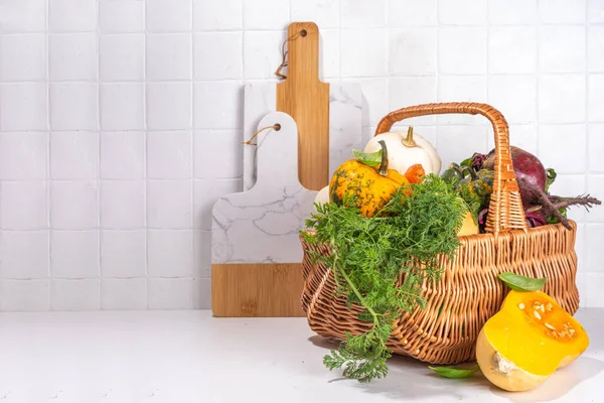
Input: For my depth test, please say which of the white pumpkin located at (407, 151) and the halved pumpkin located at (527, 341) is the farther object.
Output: the white pumpkin
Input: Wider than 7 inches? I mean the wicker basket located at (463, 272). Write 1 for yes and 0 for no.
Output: 1
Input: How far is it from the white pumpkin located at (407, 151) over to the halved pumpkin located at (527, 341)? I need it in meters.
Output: around 0.382 meters
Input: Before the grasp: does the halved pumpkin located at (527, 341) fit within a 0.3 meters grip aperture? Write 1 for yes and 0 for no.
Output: 1
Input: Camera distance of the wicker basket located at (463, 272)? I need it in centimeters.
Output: around 134.4 centimeters
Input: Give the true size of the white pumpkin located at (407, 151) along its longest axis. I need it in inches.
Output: around 4.7 inches
